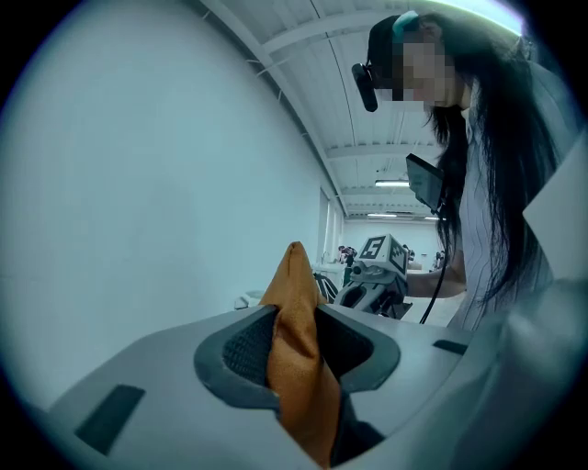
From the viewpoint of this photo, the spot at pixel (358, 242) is 5.3 metres away.
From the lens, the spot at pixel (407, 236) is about 4.6 metres away.
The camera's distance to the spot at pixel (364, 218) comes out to 5.3 metres.
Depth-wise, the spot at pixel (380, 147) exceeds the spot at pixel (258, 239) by 0.8 metres.
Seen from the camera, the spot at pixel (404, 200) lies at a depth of 3.8 metres.
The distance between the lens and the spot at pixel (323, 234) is 3.6 metres.
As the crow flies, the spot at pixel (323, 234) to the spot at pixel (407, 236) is 3.9 metres.
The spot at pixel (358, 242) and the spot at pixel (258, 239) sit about 5.1 metres from each other.
